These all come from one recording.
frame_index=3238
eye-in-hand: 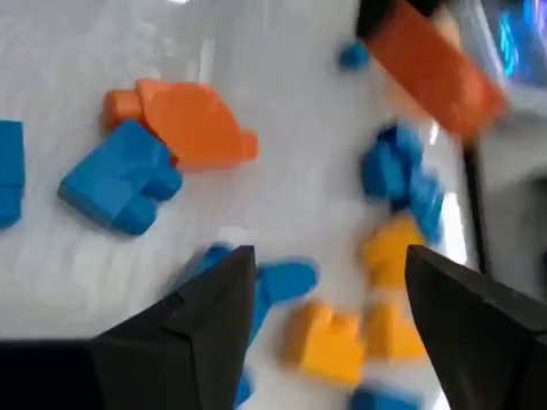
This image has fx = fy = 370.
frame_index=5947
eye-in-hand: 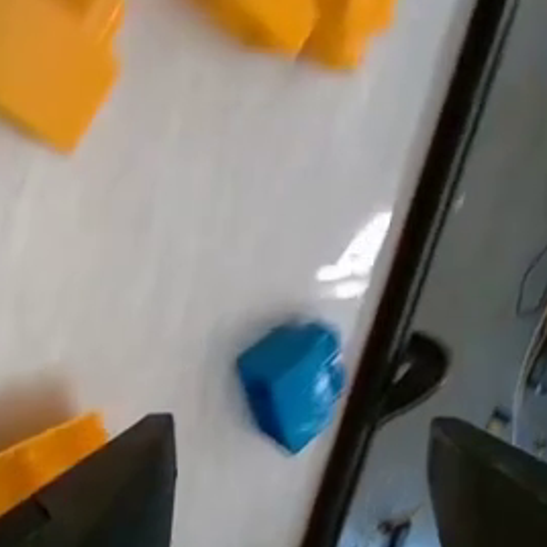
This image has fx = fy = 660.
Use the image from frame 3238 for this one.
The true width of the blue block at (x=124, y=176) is 6.9 centimetres.
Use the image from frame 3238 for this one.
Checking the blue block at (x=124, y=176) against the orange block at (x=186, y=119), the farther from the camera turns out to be the orange block.
